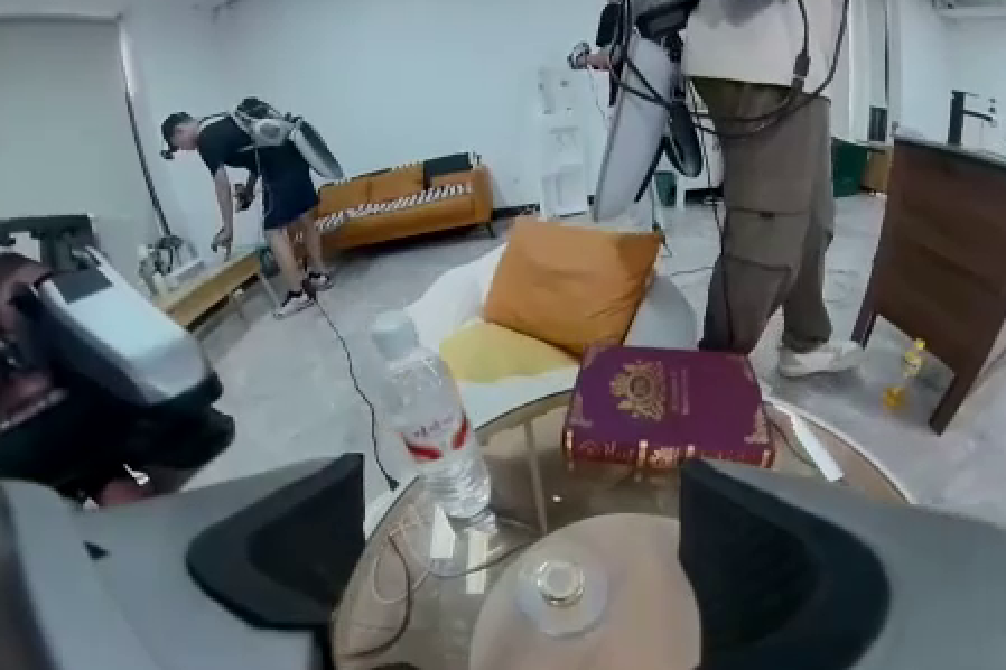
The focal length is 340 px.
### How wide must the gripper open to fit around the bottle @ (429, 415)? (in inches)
2 inches

